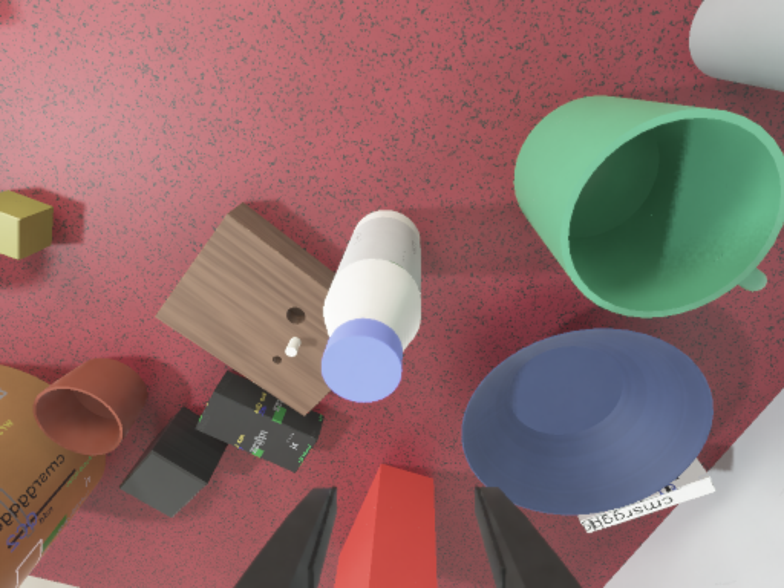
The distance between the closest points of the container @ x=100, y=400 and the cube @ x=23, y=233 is 9 cm.
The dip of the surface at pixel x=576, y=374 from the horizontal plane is 0°.
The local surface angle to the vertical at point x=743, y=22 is 5°.
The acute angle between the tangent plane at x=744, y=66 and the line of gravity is 5°.
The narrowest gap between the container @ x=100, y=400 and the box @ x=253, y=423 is 5 cm.
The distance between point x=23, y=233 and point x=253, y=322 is 15 cm.
